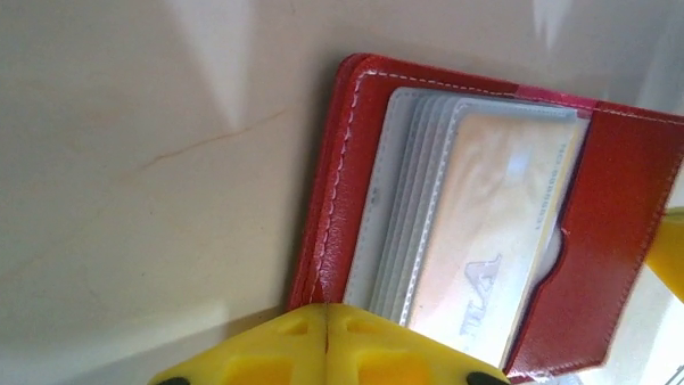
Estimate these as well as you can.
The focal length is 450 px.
Right now, the tan-gold rectangular credit card @ (502, 219) is 1.9 inches from the gripper tips.
